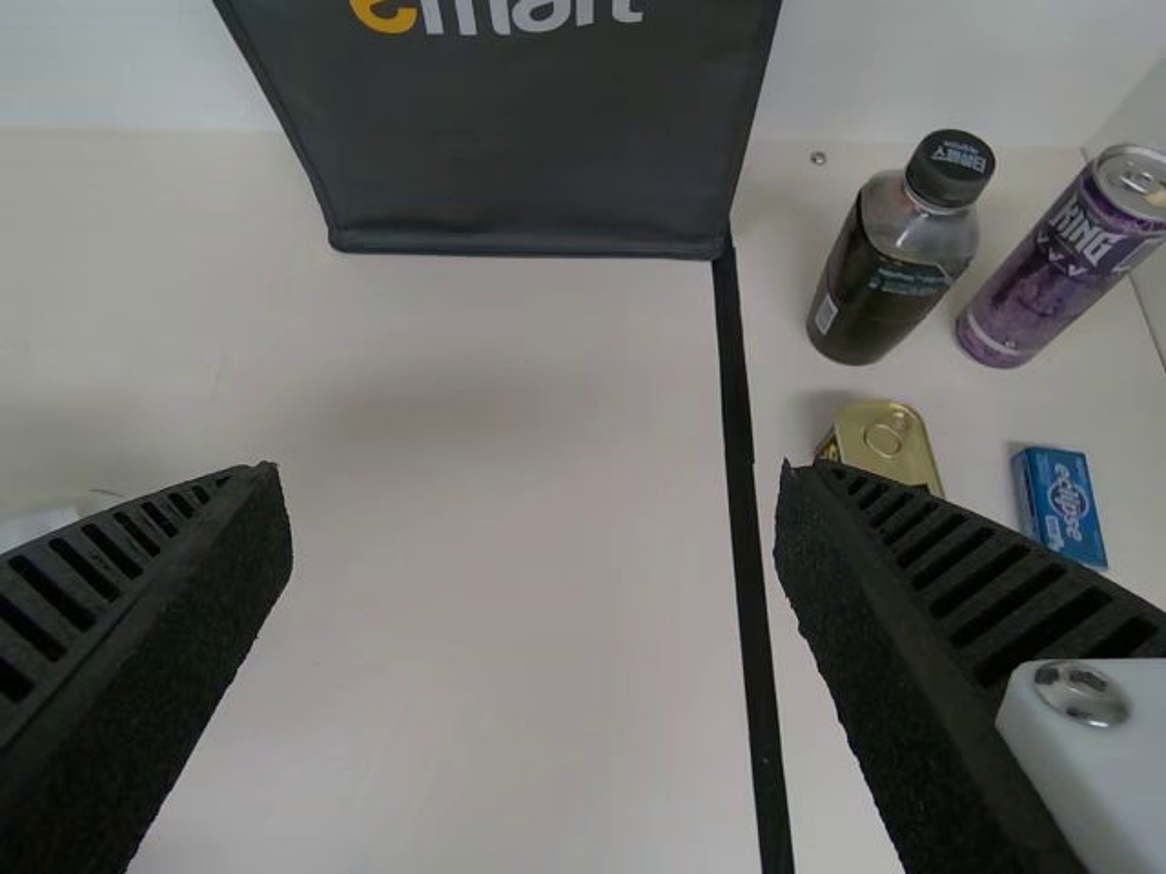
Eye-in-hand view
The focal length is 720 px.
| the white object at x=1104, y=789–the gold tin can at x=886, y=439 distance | 405 mm |
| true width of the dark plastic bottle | 71 mm |
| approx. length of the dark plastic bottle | 163 mm |
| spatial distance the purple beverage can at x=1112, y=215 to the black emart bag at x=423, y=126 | 389 mm |
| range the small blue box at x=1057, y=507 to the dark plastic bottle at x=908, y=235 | 200 mm |
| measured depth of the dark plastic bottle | 395 mm |
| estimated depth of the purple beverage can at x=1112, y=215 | 372 mm |
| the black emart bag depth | 438 mm |
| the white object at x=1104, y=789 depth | 53 mm |
